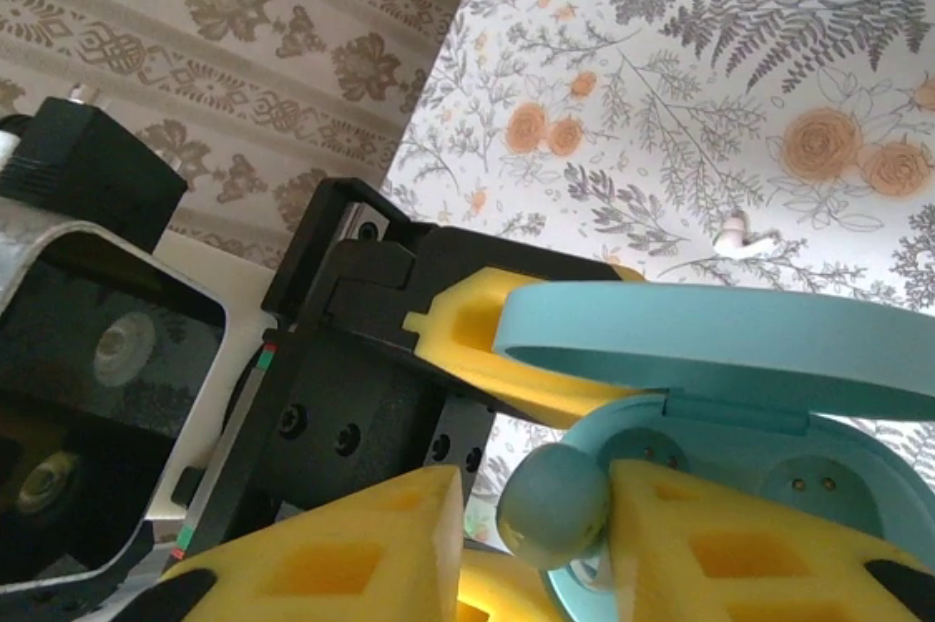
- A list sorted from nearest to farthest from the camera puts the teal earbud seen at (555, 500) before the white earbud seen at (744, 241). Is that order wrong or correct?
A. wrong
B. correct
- B.
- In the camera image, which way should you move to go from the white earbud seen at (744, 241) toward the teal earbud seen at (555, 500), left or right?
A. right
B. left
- B.
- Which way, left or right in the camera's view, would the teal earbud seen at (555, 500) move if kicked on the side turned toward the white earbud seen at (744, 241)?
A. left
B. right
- A.
